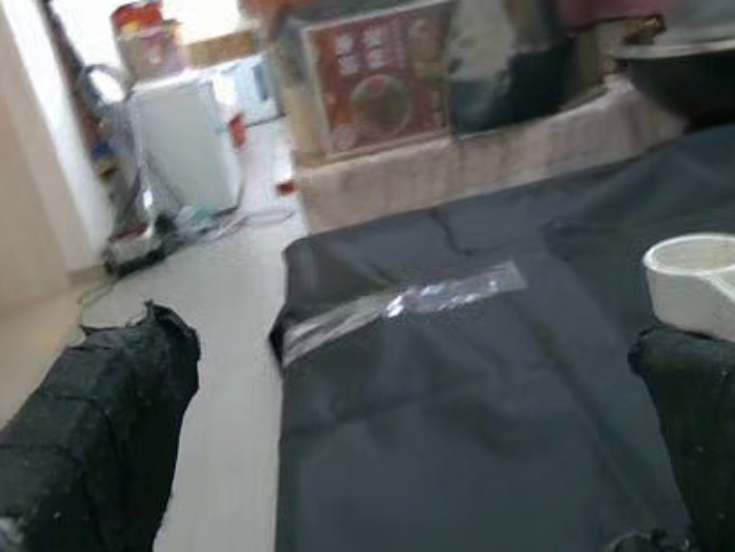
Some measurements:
Distance of the spot at (334,549) from camera < 50 centimeters?
Answer:
Yes.
Of the spot at (289,60) and the spot at (431,407), which sits deeper in the scene?
Answer:
spot at (289,60)
Work out whether the spot at (416,33) or the spot at (363,472) is the more distant one.
Answer:
spot at (416,33)
Can you tell how far the spot at (569,474) is from the camera? [cm]
Answer:
31.0
The spot at (465,448) — depth? [cm]
Answer:
34.4
